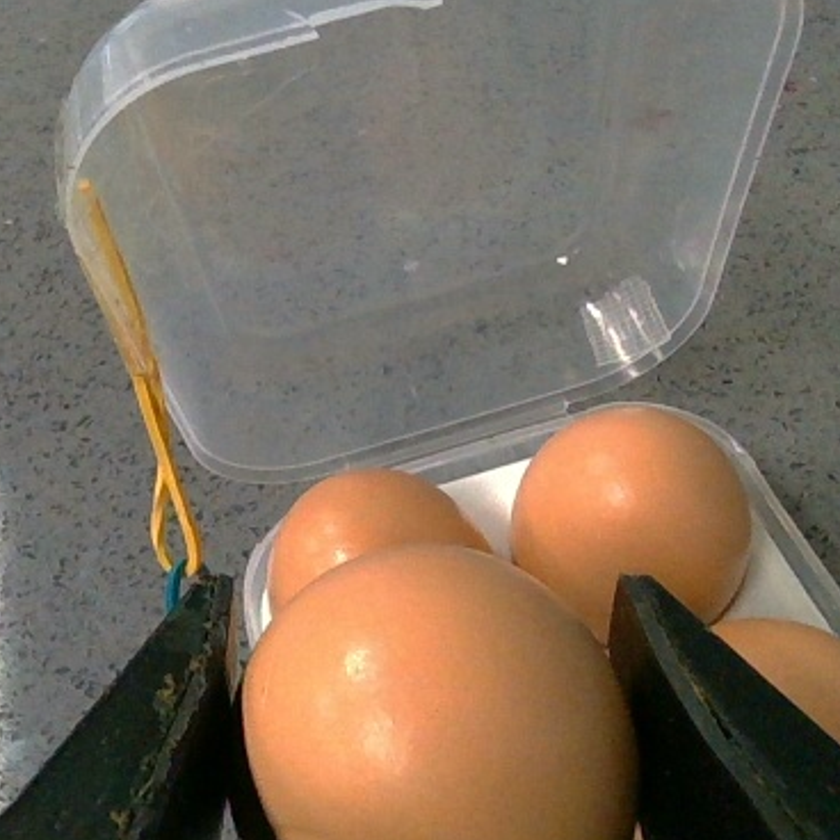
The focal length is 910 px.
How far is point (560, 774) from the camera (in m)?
0.076
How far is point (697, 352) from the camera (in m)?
0.239
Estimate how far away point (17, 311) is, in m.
0.296
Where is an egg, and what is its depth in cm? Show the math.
Location: (437, 729)
Endpoints: (247, 742), (633, 742)
Size in pixels = 633 - 247 = 386 px
True size ≈ 3.5 cm
Distance from the camera = focal length · true size / size in pixels = 910 · 3.5 / 386 = 8.3 cm
